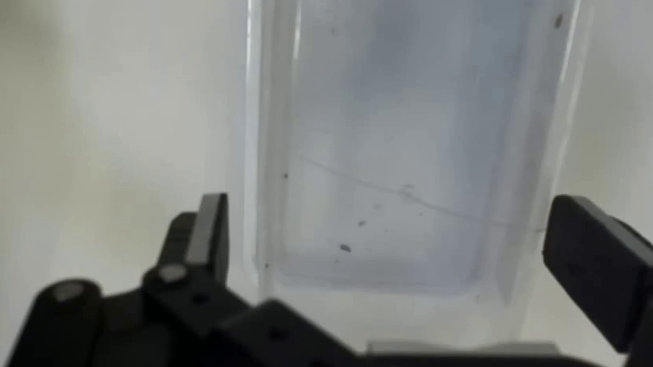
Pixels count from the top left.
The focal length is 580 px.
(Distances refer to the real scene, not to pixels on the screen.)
Input: How far from the spot at (x=31, y=84) is the spot at (x=511, y=243)? A rough figure will do. Say it as you would aloud.
Output: Twenty-two centimetres
Input: How far from the spot at (x=600, y=225) is the spot at (x=500, y=315)? A rough figure will do. Say it as you would aloud.
Output: Fifteen centimetres
Input: How far from the spot at (x=639, y=185) is the spot at (x=226, y=64)? A rough figure will do. Say it as you would aloud.
Output: Eighteen centimetres
Input: Give the depth of the spot at (x=639, y=185) relative to the camera. A rough figure will do. Say it as you would aloud.
Output: Twenty-six centimetres
Input: What's the distance from my viewpoint to the spot at (x=388, y=340)? A rough figure will do. Say it as you would aloud.
Output: Twenty-nine centimetres
Input: Camera distance of the spot at (x=31, y=84)? A rough figure will do. Say it as you would aloud.
Output: Twenty-three centimetres
Input: Quick sanity check: the spot at (x=226, y=64) more than 10 centimetres out from the camera?
Output: Yes
